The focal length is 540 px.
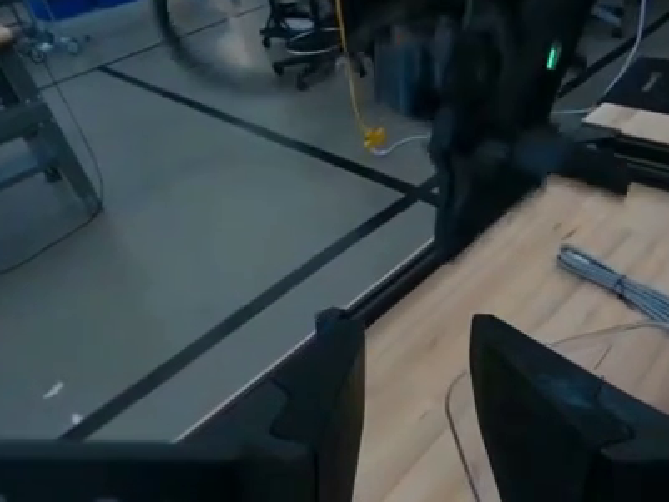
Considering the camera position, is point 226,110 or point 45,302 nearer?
point 45,302

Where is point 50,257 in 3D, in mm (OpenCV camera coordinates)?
(-1231, 29, 2450)

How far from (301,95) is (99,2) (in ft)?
10.530

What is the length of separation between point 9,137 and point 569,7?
2.769 metres

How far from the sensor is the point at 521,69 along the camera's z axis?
0.904ft

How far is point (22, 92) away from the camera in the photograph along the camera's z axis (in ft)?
8.052

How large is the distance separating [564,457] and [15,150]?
11.552ft

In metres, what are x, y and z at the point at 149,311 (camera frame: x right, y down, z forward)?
(-0.666, 0.218, 2.016)

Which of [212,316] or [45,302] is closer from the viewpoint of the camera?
[212,316]

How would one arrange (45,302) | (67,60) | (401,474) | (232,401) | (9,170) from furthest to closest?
(67,60), (9,170), (45,302), (232,401), (401,474)

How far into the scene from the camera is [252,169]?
275.4 centimetres

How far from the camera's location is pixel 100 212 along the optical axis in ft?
8.817

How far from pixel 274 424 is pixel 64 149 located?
291.0 cm

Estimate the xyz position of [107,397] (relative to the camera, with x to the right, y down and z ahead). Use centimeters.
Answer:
(-69.4, 45.2, 171.6)

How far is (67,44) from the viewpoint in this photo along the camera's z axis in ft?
16.693

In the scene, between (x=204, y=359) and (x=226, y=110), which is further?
(x=226, y=110)

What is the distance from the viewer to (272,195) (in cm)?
251.5

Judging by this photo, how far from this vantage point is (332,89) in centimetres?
342.5

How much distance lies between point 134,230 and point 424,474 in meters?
2.322

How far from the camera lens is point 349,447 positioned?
0.274 ft

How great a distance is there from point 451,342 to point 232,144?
8.888 ft

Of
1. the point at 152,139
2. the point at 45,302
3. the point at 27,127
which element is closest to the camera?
the point at 45,302

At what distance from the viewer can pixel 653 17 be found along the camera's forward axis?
339.2 centimetres
